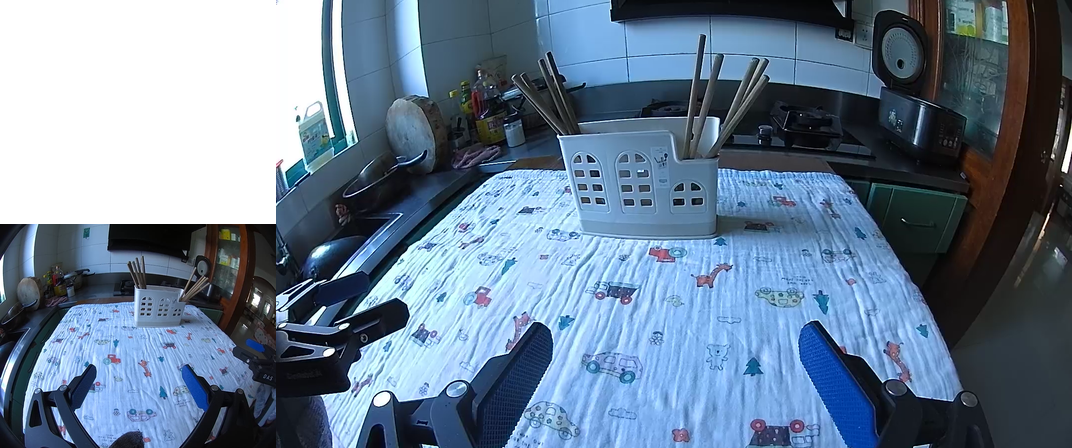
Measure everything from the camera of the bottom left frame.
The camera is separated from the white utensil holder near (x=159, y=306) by 34 centimetres.
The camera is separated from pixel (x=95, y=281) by 98 centimetres.
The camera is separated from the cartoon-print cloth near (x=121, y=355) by 28 centimetres.
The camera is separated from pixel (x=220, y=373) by 23 centimetres.
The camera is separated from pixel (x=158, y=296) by 32 centimetres.
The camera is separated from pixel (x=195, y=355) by 29 centimetres.
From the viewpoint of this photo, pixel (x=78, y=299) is 63 centimetres away.
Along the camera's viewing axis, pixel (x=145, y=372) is 24 centimetres out.
